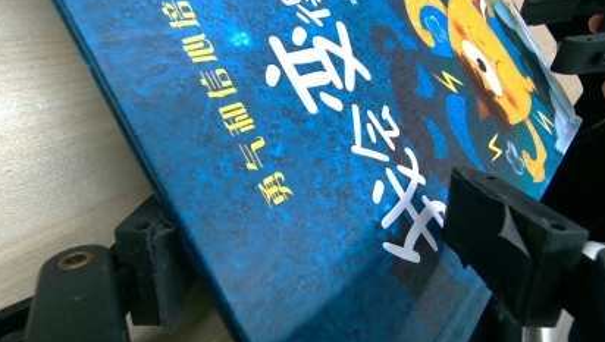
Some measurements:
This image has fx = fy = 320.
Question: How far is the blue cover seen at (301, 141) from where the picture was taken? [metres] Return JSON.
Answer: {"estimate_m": 0.085}

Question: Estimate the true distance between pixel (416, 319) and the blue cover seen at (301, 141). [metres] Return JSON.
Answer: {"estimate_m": 0.057}

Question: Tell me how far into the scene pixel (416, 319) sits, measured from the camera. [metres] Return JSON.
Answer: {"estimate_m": 0.086}

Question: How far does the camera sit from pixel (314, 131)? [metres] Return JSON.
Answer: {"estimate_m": 0.088}

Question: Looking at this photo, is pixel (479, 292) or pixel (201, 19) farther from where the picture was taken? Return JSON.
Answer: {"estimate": "pixel (479, 292)"}

